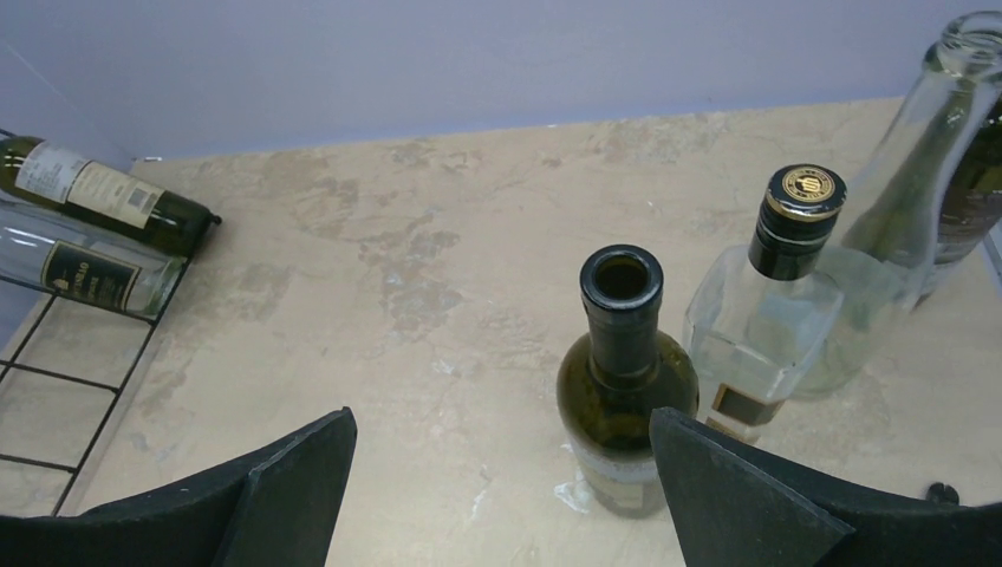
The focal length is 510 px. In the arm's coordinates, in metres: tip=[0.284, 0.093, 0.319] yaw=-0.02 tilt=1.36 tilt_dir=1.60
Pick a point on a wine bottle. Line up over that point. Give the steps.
Wine bottle: at (628, 375)
Spot straight below the gripper: (595, 562)
Offset right in the picture ≈ 0.039 m
Offset up in the picture ≈ 0.043 m
Picture right, in the arm's axes = (cos(yaw), sin(yaw)) = (cos(-0.02), sin(-0.02)) = (1.000, -0.020)
Picture up, in the arm's axes = (-sin(yaw), cos(yaw)) = (0.020, 1.000)
Move = offset right * picture right + offset up * picture up = 0.039 * (1.000, -0.020) + 0.043 * (0.020, 1.000) = (0.040, 0.042) m
New position = tip + move = (0.284, 0.093) + (0.040, 0.042) = (0.324, 0.135) m
Distance to move = sqrt(0.040^2 + 0.042^2) = 0.058 m
Already lined up (within 0.02 m)? 0.058 >= 0.02, so no
